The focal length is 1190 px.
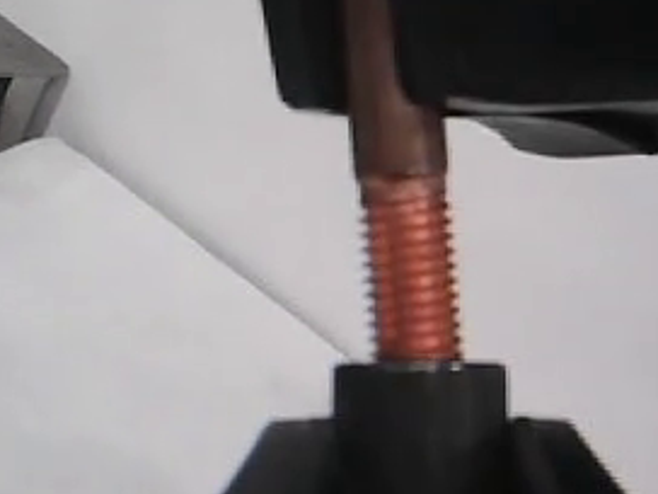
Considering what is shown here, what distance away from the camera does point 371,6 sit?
121 millimetres

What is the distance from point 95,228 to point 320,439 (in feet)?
2.509

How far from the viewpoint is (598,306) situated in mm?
787

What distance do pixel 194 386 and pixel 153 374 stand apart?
0.087ft

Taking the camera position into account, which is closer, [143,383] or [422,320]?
[422,320]

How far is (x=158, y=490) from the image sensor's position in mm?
652

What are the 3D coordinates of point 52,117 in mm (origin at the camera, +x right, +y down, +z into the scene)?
(-218, -103, 958)

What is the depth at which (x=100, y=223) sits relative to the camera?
0.863m

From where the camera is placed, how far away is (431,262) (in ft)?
0.386

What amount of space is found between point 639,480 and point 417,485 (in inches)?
28.95

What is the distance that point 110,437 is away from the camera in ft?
2.207

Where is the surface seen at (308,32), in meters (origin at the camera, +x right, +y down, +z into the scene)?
(-0.002, -0.023, 0.130)

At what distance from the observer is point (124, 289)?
806mm

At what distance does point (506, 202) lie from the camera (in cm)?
80.4

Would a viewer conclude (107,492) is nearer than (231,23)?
Yes

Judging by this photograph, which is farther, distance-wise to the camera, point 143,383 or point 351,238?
point 351,238

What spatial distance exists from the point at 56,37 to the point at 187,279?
9.23 inches

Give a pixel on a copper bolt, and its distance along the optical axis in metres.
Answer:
(397,265), 0.118 metres
